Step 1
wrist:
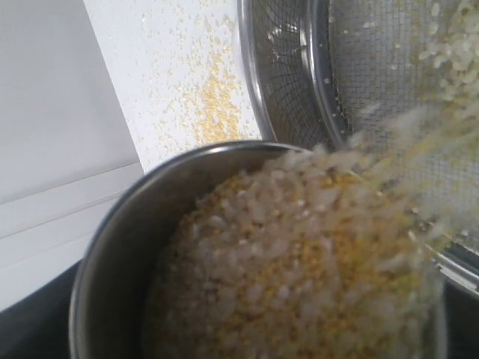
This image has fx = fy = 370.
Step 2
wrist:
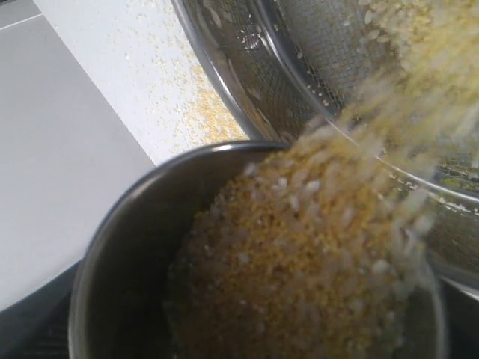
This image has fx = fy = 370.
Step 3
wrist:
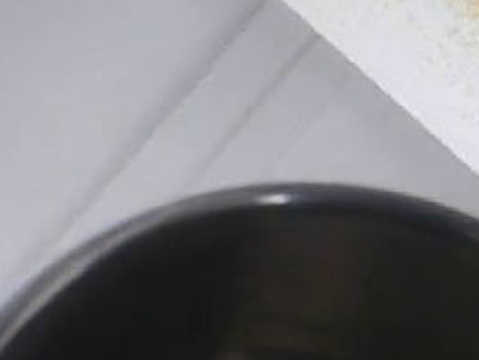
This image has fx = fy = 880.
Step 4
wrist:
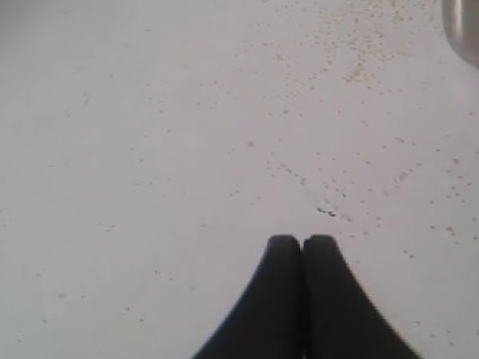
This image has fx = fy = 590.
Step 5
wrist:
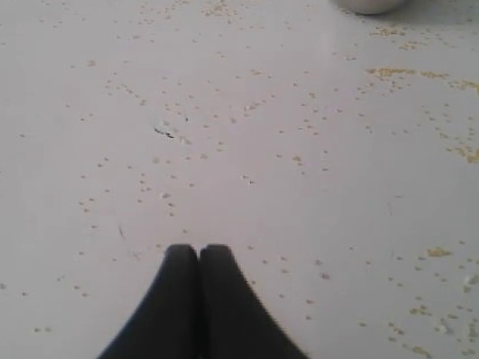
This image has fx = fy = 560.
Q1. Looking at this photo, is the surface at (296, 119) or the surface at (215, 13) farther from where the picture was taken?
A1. The surface at (215, 13).

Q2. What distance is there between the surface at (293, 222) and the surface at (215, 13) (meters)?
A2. 0.186 m.

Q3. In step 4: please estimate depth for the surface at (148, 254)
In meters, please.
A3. 0.412 m.

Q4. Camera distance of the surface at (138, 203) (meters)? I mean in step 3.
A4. 0.927 m.

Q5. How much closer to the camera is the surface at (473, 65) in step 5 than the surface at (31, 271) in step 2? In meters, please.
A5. 0.433 m.

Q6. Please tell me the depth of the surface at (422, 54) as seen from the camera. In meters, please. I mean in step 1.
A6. 0.153 m.

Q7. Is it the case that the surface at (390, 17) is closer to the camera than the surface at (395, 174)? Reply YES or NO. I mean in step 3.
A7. YES.

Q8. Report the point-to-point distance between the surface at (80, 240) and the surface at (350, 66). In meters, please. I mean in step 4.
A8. 0.237 m.

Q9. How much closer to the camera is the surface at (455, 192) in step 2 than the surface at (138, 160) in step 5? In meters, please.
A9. 0.150 m.

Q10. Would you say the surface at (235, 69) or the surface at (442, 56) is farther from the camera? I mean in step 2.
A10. The surface at (235, 69).

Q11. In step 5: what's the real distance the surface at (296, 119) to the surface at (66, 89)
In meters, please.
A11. 0.147 m.

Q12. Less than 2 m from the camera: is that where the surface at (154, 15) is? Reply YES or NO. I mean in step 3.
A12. YES.

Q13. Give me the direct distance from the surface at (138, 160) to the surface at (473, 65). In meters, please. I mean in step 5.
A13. 0.206 m.

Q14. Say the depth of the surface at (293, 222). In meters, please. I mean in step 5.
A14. 0.281 m.

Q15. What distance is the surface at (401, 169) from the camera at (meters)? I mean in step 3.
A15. 0.992 m.

